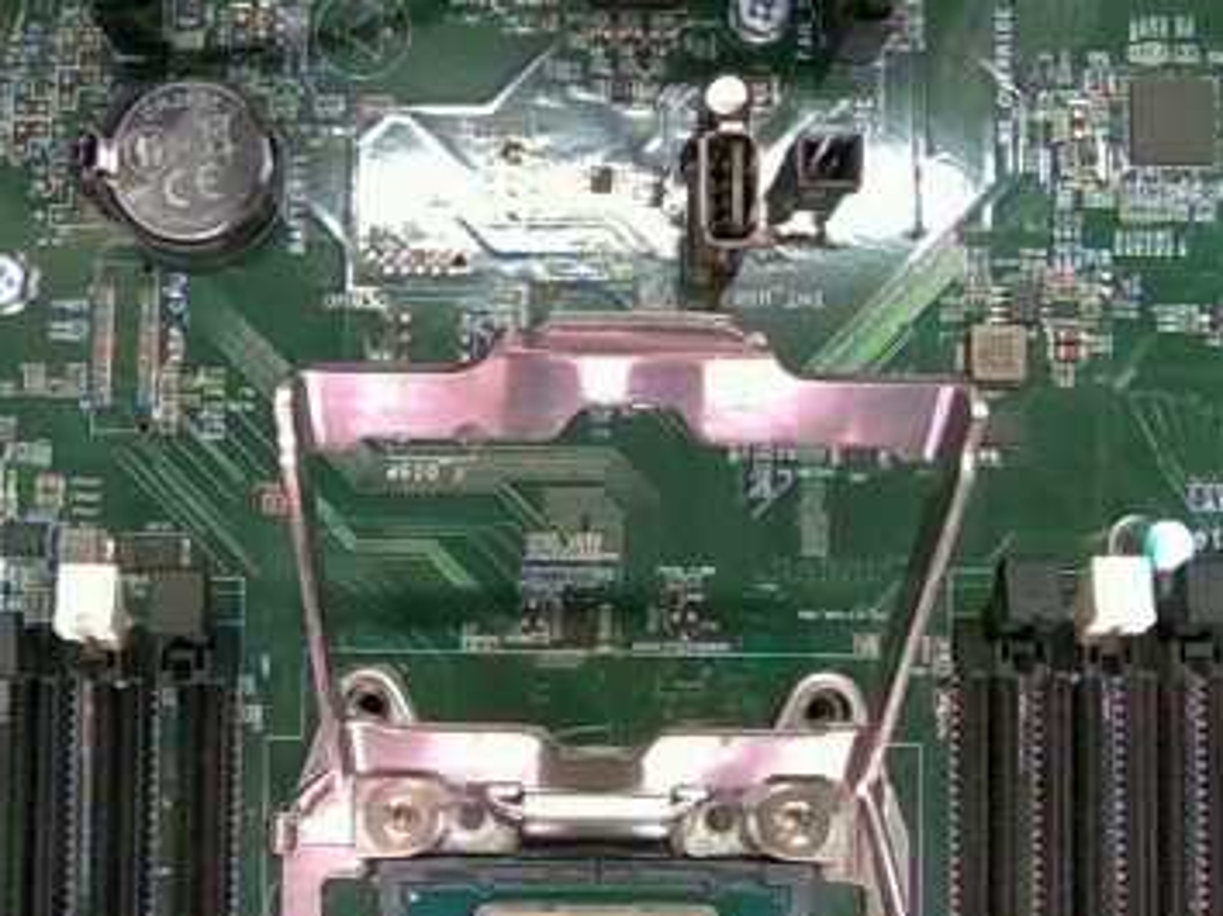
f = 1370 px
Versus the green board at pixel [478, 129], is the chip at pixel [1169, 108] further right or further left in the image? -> right
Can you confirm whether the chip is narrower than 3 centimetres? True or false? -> true
